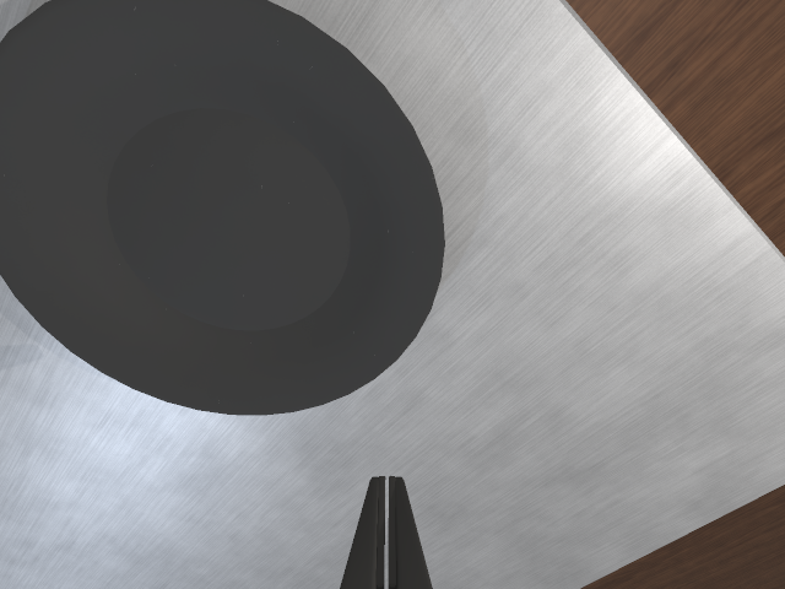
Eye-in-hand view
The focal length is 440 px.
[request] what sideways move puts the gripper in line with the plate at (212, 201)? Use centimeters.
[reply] 7.7 centimetres left
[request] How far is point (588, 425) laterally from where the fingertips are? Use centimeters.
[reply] 12.5 centimetres right
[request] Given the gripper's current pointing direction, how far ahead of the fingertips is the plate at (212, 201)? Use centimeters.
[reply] roughly 11.1 centimetres
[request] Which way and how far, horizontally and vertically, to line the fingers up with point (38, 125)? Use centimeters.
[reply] 13.1 centimetres left, 7.6 centimetres up
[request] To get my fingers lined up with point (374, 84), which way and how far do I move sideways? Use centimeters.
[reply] 0.4 centimetres left
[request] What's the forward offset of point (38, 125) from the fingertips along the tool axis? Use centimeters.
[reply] roughly 9.8 centimetres
